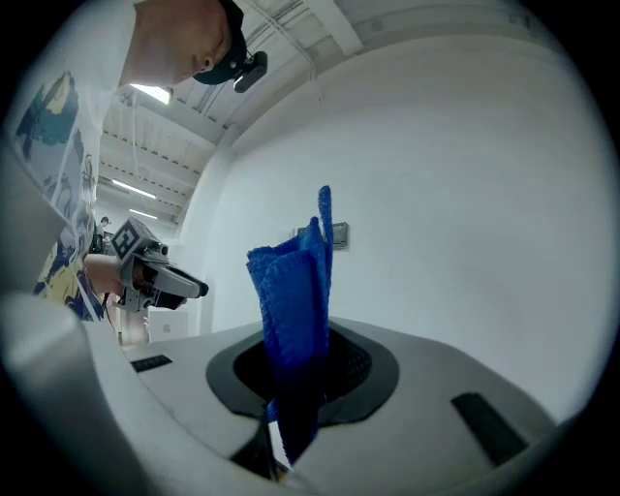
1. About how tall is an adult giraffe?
An adult giraffe is usually about 4.3 to 5.7 metres tall.
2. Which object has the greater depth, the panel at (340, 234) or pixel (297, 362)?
panel at (340, 234)
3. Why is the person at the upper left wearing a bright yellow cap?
The person's cap is actually dark, not bright yellow.
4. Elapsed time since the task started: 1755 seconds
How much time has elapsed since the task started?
1755 seconds have elapsed since the task started.
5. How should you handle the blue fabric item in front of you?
Pinch it gently and avoid snagging it
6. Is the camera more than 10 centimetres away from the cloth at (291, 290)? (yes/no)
No.
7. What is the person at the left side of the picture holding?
A handheld gripper device
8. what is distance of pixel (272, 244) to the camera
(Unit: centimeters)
70.3
